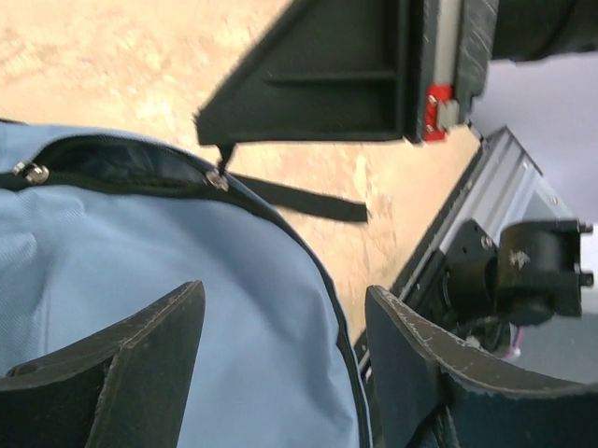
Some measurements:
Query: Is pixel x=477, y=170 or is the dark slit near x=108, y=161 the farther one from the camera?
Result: Pixel x=477, y=170 is farther.
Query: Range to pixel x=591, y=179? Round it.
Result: Its depth is about 58 centimeters.
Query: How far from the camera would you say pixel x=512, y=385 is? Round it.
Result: 6 centimeters from the camera.
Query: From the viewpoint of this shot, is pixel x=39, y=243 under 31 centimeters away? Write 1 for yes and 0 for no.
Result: 1
